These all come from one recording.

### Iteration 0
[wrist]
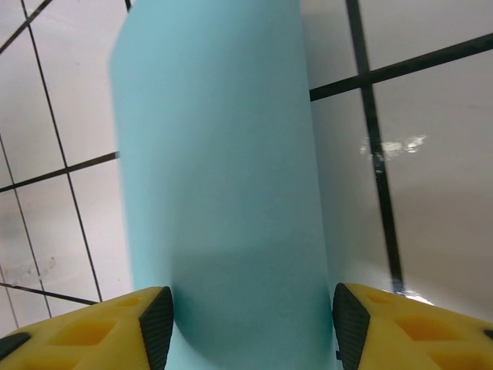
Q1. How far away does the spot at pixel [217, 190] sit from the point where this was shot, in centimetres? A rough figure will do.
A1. 10


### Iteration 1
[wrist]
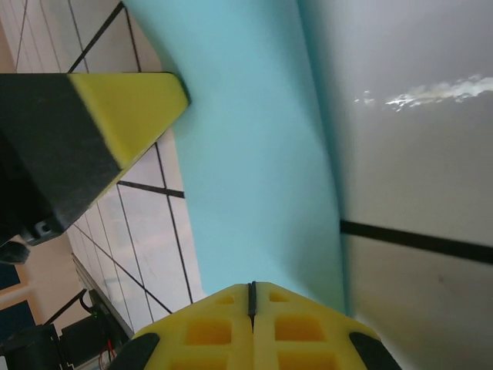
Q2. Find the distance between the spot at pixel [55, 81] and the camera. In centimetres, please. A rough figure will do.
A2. 10

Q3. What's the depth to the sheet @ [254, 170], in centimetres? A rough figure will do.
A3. 11

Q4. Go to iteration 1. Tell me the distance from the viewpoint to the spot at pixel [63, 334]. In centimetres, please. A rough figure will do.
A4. 46

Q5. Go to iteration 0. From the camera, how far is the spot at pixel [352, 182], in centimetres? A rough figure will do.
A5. 10

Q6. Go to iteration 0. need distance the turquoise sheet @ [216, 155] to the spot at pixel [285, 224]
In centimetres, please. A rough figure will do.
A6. 3

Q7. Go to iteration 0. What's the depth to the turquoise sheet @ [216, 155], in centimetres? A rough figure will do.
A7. 10

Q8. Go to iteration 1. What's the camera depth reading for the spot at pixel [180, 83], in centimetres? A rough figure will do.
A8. 13

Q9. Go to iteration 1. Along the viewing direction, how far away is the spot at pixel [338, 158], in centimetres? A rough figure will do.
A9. 8

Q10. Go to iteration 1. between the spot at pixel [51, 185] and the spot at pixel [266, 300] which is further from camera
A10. spot at pixel [51, 185]

